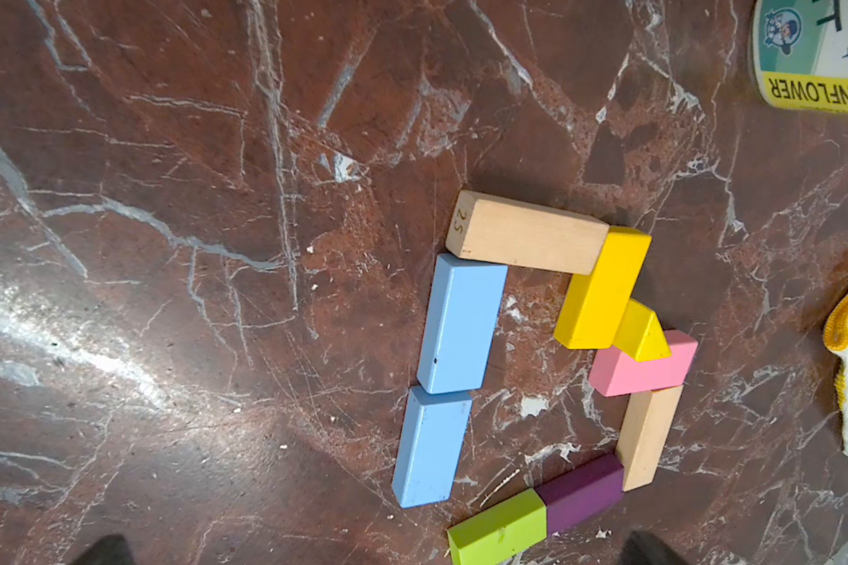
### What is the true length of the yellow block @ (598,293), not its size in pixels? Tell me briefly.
Roughly 6.1 cm.

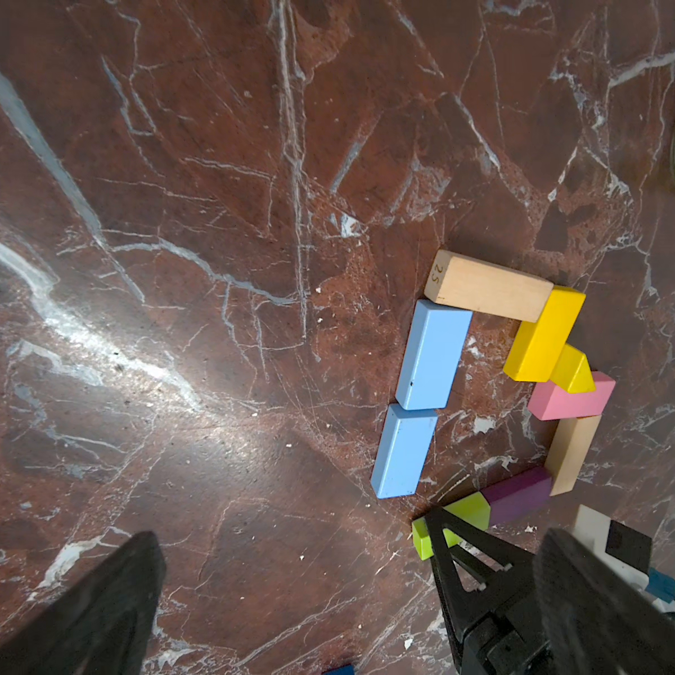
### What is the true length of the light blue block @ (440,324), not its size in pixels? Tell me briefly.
Roughly 6.1 cm.

